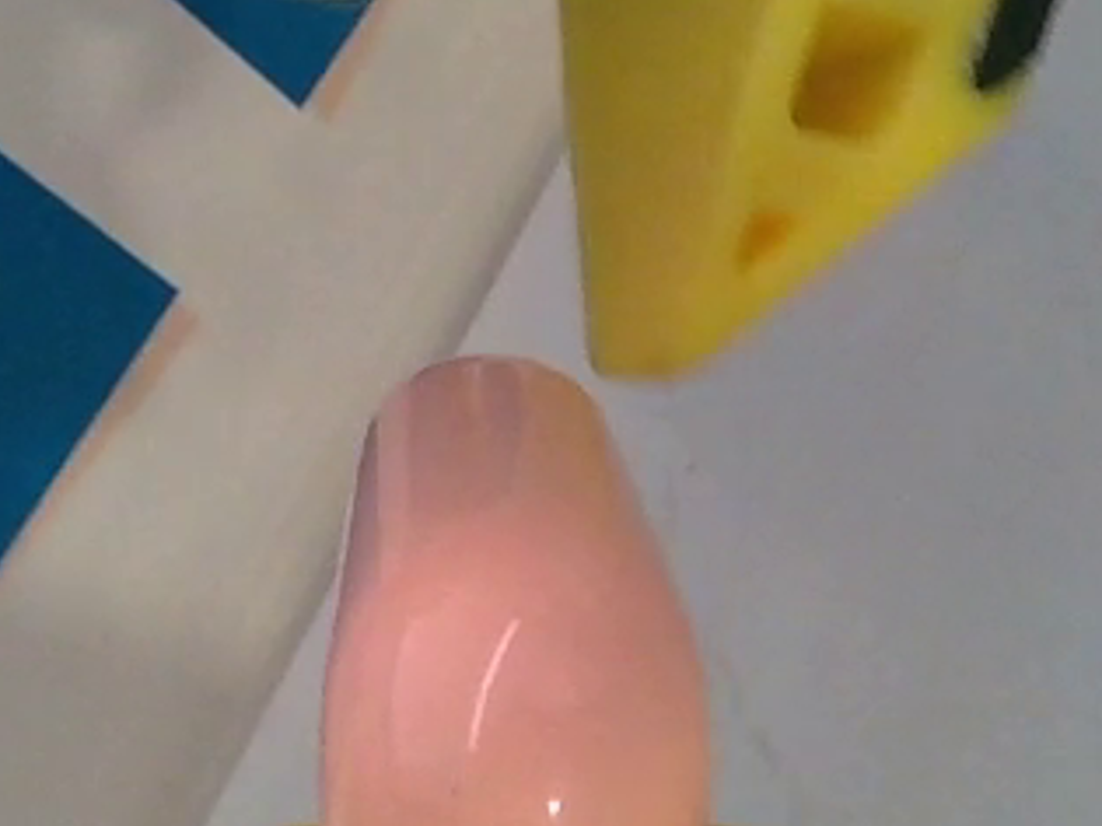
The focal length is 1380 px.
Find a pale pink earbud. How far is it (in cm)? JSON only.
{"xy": [512, 705], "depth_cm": 6.6}
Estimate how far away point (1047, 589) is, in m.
0.330
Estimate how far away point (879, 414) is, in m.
0.418
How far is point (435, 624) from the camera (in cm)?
7.0
